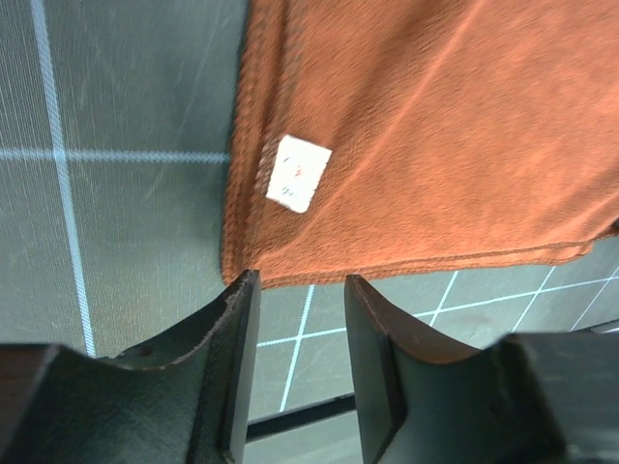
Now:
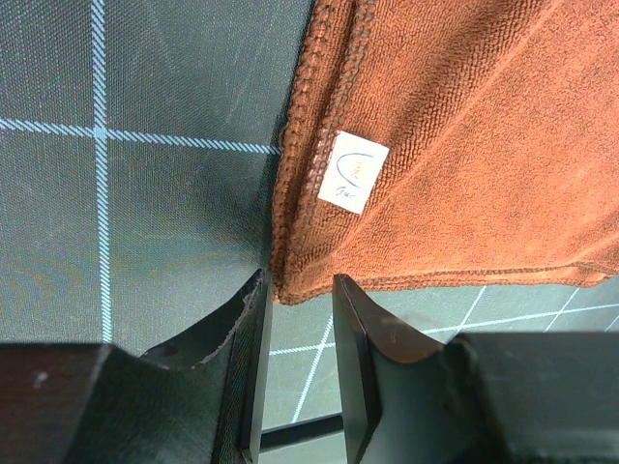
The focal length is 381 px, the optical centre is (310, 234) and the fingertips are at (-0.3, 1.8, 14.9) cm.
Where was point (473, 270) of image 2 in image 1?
[440, 256]
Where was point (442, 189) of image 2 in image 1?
[397, 183]
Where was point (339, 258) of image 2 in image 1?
[300, 251]
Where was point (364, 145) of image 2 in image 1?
[308, 148]
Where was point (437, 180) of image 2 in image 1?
[390, 174]
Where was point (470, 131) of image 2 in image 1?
[417, 127]
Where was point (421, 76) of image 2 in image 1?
[359, 80]
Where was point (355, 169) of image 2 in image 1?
[298, 171]
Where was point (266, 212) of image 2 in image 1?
[220, 212]
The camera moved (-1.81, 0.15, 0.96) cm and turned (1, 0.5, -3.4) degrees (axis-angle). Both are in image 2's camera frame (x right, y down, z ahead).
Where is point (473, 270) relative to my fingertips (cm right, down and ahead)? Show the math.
In image 1: (440, 256)
Lens distortion: small
Corrected for the turn = (440, 256) rotated by (-1, -0.5, 3.4) degrees = (435, 270)
Shift in x = 435 - 473 = -38 px
Pixels from centre = 435 - 310 = 125 px
Depth = (focal length · move right - pixels from centre · move ahead) / shift = (381 · (-1.81) - 125 · 0.96) / (-38) = (-689.61 - 120) / (-38) = -809.61 / (-38) = 21.3 cm
Right of the camera = (x - centre x) · depth / focal length = (473 - 310) · 21.3 / 381 = 9.1 cm
Down from the camera = (y - centre y) · depth / focal length = (270 - 234) · 21.3 / 381 = 2.0 cm
From the fingertips = (right, down, depth) - fingertips = (9.1, 2.0, 21.3) - (-0.3, 1.8, 14.9) = (9.4, 0.2, 6.4) cm
If I closed now, would that point be between the fingertips? no
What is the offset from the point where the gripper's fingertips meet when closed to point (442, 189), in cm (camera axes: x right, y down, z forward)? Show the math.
In image 1: (397, 183)
Lens distortion: small
Corrected for the turn = (397, 183) rotated by (-1, -0.5, 3.4) degrees = (396, 195)
Shift in x = 396 - 442 = -46 px
Pixels from centre = 396 - 310 = 86 px
Depth = (focal length · move right - pixels from centre · move ahead) / shift = (381 · (-1.81) - 86 · 0.96) / (-46) = (-689.61 - 82.56) / (-46) = -772.17 / (-46) = 16.8 cm
Right of the camera = (x - centre x) · depth / focal length = (442 - 310) · 16.8 / 381 = 5.8 cm
Down from the camera = (y - centre y) · depth / focal length = (189 - 234) · 16.8 / 381 = -2.0 cm
From the fingertips = (right, down, depth) - fingertips = (5.8, -2.0, 16.8) - (-0.3, 1.8, 14.9) = (6.1, -3.8, 1.9) cm
If I closed now, would that point be between the fingertips? no
